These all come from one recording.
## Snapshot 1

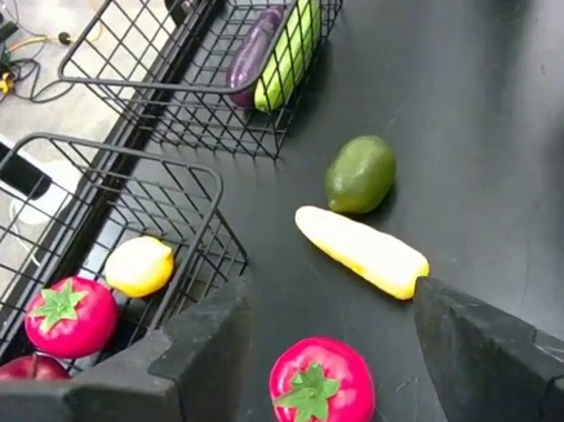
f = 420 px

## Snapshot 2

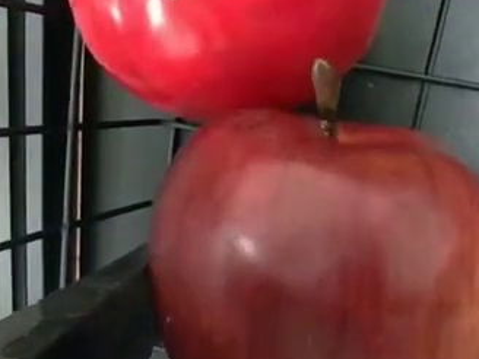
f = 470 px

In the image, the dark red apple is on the right.
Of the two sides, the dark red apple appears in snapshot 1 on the left.
